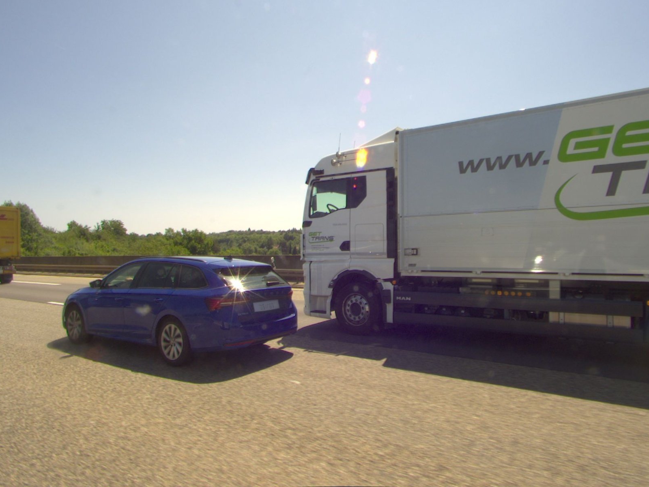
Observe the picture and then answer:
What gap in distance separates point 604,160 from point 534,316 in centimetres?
303

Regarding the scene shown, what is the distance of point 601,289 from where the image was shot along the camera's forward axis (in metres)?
5.65

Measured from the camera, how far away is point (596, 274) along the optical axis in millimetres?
5335

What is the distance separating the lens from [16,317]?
390 inches

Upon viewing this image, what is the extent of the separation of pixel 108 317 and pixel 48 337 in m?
2.04

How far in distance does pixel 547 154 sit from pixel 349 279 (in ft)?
13.3

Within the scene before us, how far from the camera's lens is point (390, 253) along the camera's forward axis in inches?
283

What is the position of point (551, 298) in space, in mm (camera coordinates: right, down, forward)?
(3600, 847, 6134)

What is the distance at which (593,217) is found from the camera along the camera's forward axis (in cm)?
540

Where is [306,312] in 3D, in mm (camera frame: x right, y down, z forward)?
(-269, 1001, 5971)

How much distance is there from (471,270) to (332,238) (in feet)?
9.24

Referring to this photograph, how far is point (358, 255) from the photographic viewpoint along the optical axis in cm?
754

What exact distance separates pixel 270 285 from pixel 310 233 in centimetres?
287

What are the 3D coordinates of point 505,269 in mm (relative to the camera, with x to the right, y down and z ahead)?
(2799, 383, 6019)

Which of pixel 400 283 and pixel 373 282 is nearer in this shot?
pixel 400 283

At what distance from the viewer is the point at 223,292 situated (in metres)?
5.19

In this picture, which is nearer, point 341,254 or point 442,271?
point 442,271

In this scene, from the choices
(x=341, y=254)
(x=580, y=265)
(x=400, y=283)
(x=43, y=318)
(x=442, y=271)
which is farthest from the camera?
(x=43, y=318)

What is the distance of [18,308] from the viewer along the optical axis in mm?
11713

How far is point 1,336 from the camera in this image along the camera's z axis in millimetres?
7608

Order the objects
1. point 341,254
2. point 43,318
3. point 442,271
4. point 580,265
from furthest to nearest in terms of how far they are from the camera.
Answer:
1. point 43,318
2. point 341,254
3. point 442,271
4. point 580,265

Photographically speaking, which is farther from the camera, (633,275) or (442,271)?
(442,271)

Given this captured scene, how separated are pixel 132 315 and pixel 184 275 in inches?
43.0
